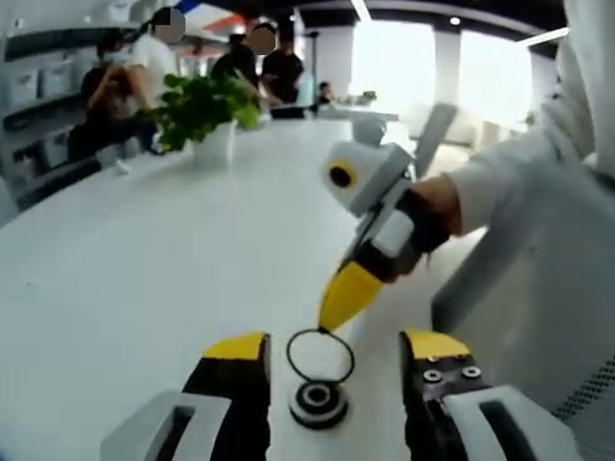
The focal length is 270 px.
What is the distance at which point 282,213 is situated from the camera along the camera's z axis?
0.478 metres

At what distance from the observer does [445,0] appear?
103.14 inches

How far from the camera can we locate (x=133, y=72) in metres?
1.011

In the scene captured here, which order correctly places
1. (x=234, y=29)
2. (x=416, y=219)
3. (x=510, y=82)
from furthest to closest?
(x=510, y=82) → (x=234, y=29) → (x=416, y=219)

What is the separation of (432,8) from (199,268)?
5110mm

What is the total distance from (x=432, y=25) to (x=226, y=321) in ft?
18.931

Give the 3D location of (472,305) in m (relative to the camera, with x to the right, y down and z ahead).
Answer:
(0.160, 0.077, 0.219)

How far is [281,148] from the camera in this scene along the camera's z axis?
3.169 ft

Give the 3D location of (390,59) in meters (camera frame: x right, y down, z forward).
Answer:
(1.557, -3.302, 4.203)

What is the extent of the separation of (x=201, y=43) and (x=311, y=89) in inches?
74.94

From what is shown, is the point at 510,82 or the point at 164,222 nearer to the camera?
the point at 164,222

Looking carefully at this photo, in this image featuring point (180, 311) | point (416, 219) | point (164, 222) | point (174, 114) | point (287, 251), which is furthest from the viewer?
point (174, 114)

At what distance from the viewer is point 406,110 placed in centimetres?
457.2

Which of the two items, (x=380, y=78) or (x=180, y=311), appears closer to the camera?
(x=180, y=311)

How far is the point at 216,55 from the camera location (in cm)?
292.2

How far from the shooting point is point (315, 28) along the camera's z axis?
14.114 ft

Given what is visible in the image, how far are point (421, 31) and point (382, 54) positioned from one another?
3.151 ft

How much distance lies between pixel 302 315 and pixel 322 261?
0.098m

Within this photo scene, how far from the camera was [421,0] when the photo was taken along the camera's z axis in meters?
2.761

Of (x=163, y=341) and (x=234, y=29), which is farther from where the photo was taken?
(x=234, y=29)

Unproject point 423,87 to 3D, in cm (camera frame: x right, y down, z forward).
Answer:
(222.5, -275.9, 424.6)

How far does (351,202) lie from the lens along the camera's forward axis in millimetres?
247

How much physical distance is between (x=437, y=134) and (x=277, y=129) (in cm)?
88.5
